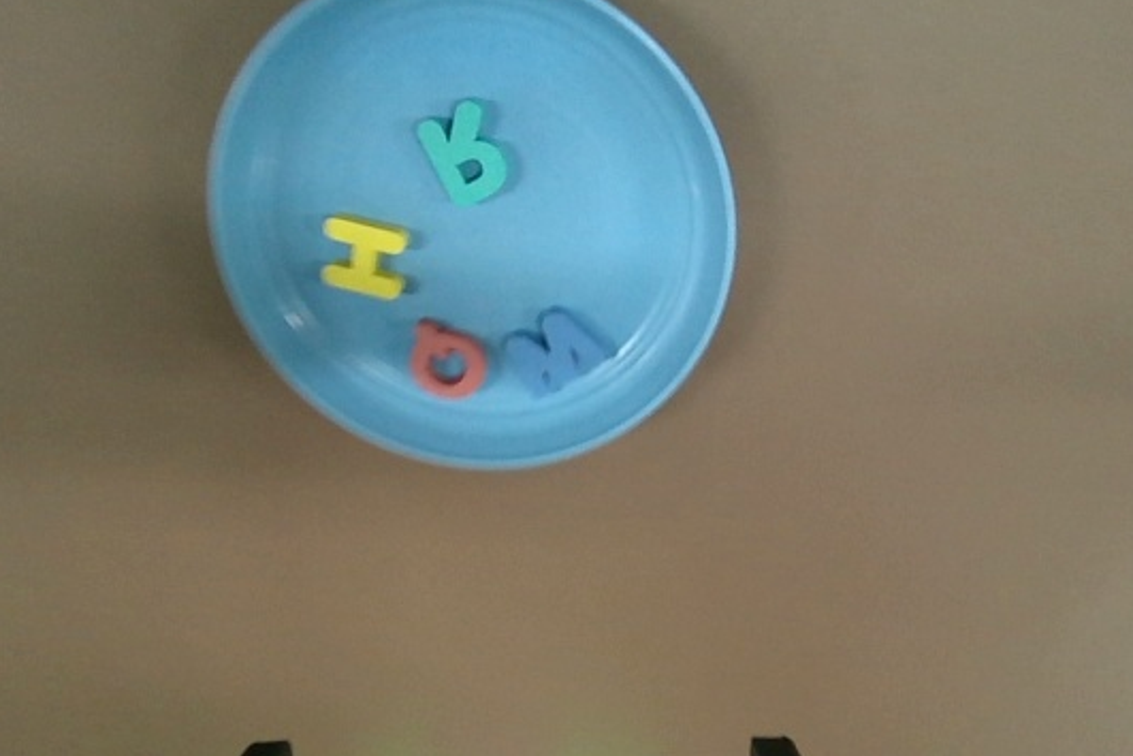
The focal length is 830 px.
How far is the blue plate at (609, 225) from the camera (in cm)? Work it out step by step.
Real span ≈ 19.2 cm
Opposite edges: (210, 211), (732, 211)
Span in pixels = 732 - 210 = 522 px
Distance from the camera = focal length × real span / span in pixels = 830 × 19.2 / 522 = 30.5 cm
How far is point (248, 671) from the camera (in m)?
0.484
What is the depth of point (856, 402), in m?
0.369
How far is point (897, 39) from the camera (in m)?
0.286
